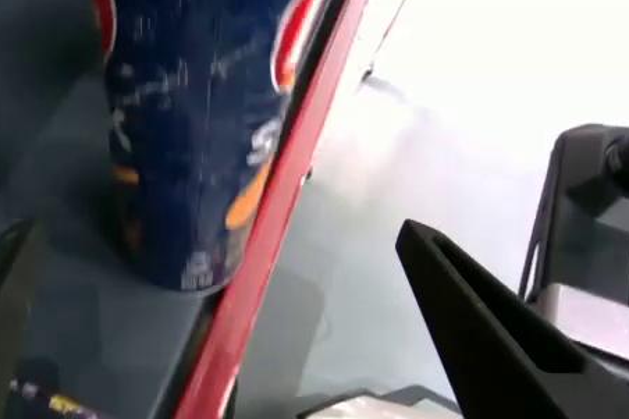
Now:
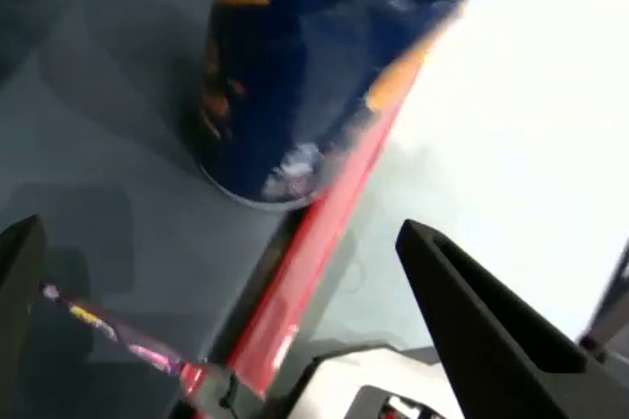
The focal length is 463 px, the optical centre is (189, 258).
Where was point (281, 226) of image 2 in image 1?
[202, 310]
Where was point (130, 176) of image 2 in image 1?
[79, 284]
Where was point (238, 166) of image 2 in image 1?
[159, 268]
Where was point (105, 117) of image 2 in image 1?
[55, 240]
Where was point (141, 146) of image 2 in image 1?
[86, 259]
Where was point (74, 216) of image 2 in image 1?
[37, 323]
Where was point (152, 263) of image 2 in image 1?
[103, 352]
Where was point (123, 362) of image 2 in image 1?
out of view
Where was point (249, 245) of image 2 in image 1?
[179, 327]
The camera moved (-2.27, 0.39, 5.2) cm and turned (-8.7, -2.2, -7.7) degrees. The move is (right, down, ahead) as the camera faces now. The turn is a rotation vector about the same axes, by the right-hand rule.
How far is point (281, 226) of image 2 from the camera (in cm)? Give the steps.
Same point in image 1: (202, 310)
Lens distortion: small
Corrected for the turn = (202, 310) rotated by (8.7, 2.2, 7.7) degrees = (217, 242)
Disparity in x = 217 - 281 = -64 px
Pixels from centre = 217 - 189 = 28 px
Depth = (focal length * move right - pixels from centre * move ahead) / disparity = (463 * (-2.27) - 28 * 5.2) / (-64) = (-1051.01 - 145.6) / (-64) = -1196.61 / (-64) = 18.7 cm
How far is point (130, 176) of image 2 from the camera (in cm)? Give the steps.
Same point in image 1: (79, 284)
Lens distortion: small
Corrected for the turn = (79, 284) rotated by (8.7, 2.2, 7.7) degrees = (99, 200)
Disparity in x = 99 - 130 = -31 px
Pixels from centre = 99 - 189 = -90 px
Depth = (focal length * move right - pixels from centre * move ahead) / disparity = (463 * (-2.27) - (-90) * 5.2) / (-31) = (-1051.01 - (-468)) / (-31) = -583.01 / (-31) = 18.8 cm
